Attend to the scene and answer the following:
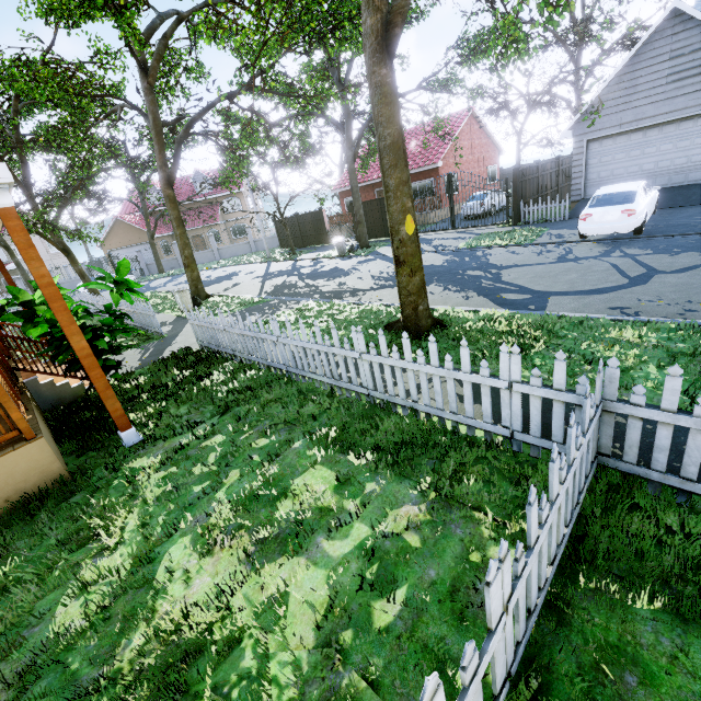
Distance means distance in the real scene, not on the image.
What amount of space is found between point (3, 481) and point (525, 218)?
2029 centimetres

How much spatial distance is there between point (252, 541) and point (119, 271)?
5995 mm

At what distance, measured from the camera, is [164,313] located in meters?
14.7

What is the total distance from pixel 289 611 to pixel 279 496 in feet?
3.59

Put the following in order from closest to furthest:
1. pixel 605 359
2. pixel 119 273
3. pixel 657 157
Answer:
pixel 605 359 < pixel 119 273 < pixel 657 157

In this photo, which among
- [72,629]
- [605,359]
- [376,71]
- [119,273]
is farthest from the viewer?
[119,273]

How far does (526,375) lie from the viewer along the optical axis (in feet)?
16.5

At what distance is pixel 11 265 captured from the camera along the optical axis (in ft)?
125

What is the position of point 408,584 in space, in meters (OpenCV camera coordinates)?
(0.43, 1.73, 2.59)

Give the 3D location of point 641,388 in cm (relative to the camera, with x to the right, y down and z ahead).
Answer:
(224, 29, 270)

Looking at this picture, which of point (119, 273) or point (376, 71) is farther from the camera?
point (119, 273)

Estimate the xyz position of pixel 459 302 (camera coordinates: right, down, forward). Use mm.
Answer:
(2755, -1204, 8859)

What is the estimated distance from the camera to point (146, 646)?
253 centimetres

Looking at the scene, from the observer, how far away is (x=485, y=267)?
11406mm

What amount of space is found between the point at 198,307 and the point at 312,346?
1075 cm

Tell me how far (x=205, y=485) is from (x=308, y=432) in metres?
1.34

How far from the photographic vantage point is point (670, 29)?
1269 centimetres

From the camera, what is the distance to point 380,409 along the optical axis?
4.93m

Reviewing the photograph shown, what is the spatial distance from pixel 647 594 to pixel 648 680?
1.68 feet

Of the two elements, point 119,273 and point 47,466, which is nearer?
point 47,466

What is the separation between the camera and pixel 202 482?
412cm

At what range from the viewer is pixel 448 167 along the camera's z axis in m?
24.9

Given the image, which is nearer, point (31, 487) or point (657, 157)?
point (31, 487)
